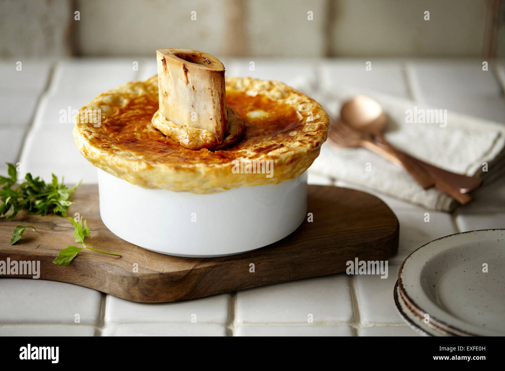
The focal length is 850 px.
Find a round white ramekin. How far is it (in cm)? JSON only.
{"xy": [202, 216], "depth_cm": 65.7}
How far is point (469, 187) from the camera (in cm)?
80.0
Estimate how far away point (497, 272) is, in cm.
66.7
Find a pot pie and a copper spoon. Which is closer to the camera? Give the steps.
Pot pie: at (215, 162), depth ≈ 64.2 cm
Copper spoon: at (377, 123), depth ≈ 93.6 cm
Comparison: 64.2 < 93.6
Closer to the camera: pot pie
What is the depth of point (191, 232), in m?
0.663
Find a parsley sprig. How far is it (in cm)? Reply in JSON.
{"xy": [75, 249], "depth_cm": 67.6}
